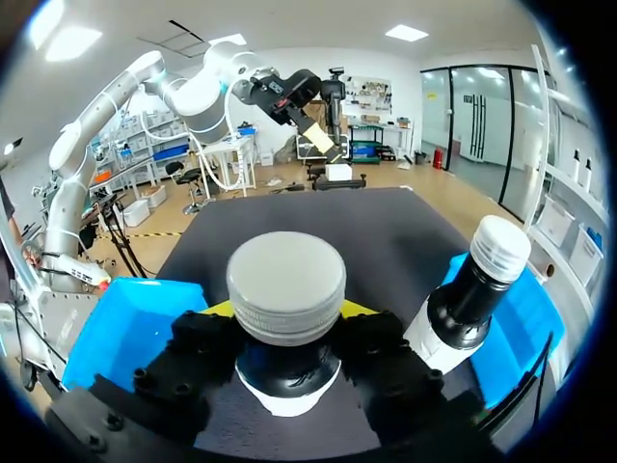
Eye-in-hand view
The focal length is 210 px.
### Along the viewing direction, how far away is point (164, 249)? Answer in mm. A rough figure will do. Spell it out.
one thousand six hundred forty-three millimetres

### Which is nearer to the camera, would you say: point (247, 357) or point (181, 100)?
point (247, 357)

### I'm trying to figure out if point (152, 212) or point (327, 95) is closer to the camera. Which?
point (327, 95)

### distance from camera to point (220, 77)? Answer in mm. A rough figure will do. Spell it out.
three hundred eight millimetres

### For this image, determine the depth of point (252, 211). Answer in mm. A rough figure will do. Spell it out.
five hundred twenty-seven millimetres

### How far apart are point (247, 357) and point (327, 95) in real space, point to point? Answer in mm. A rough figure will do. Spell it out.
two thousand five hundred millimetres

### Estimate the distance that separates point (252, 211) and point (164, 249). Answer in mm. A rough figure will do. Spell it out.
one thousand six hundred twenty-two millimetres

